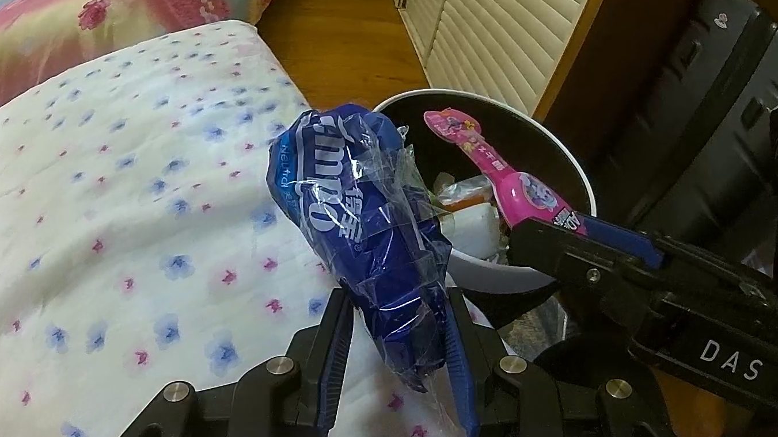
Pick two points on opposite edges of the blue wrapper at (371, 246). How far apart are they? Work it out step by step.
Physical size: about 3.7 cm
Edges: (332, 273), (431, 206)
Size in pixels = sqrt((431 - 332)^2 + (273 - 206)^2) = 120 px
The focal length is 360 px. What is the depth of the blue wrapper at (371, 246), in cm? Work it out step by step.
Distance = focal length * physical size / size in pixels = 360 * 3.7 / 120 = 11.1 cm
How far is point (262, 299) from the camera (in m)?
0.153
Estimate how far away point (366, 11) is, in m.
1.673
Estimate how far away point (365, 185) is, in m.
0.103
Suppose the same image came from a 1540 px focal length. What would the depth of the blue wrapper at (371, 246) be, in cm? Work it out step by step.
Distance = focal length * physical size / size in pixels = 1540 * 3.7 / 120 = 47.5 cm
